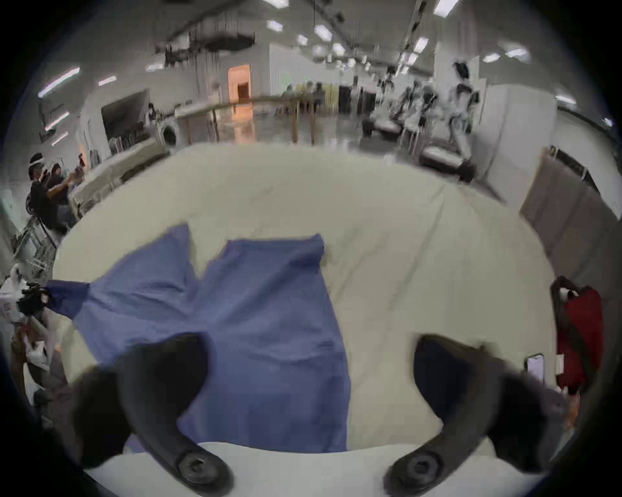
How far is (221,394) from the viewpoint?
0.14 m

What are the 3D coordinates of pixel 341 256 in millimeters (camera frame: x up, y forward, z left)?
(-12, 285, -47)

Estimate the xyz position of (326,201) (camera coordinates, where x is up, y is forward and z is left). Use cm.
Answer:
(10.6, 39.8, -3.3)

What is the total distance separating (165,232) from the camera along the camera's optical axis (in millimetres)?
322

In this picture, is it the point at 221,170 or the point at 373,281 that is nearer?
the point at 373,281

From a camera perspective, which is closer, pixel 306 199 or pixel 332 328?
pixel 332 328

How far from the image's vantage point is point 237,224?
0.34 m

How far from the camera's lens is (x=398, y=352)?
17.9 cm

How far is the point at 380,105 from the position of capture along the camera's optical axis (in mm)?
2522

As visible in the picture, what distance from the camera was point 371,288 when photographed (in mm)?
243

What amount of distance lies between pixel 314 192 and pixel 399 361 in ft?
1.24

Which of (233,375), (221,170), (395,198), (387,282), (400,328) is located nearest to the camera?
(233,375)

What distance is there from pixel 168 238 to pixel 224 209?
0.454 ft

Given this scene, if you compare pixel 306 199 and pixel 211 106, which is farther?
pixel 211 106

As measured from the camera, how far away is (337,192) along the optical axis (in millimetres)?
430

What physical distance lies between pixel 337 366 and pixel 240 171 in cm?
58.1

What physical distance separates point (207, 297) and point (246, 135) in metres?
4.14

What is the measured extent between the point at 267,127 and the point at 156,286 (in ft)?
16.01

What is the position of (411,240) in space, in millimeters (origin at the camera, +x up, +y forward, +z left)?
(15, 313, -189)

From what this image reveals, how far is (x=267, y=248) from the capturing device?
28.6 centimetres

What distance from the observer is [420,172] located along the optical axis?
58.4 cm

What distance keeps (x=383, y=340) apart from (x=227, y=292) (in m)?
0.21

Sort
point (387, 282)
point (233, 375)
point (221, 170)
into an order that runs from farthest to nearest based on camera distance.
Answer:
point (221, 170) > point (387, 282) > point (233, 375)
